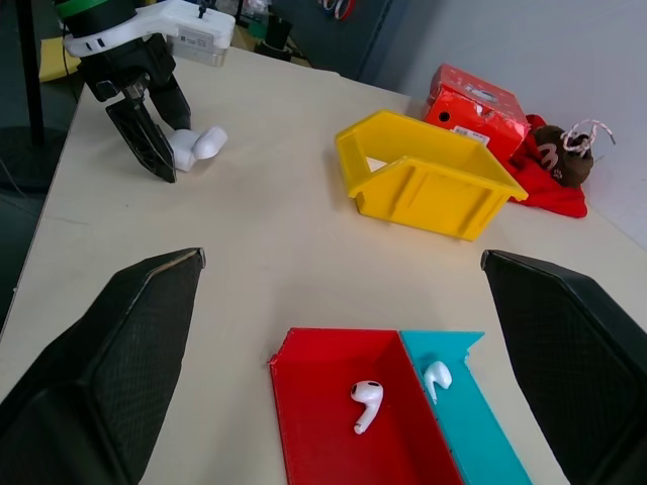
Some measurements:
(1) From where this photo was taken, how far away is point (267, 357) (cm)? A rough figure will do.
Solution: Around 25 cm.
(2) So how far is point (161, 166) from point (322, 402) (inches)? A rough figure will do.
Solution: Straight line: 9 in.
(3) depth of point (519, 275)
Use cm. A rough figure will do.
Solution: Close to 9 cm.
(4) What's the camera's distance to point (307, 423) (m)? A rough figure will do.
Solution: 0.23 m from the camera.
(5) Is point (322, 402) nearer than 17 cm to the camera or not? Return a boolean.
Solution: false
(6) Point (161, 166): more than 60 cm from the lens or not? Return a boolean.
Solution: false
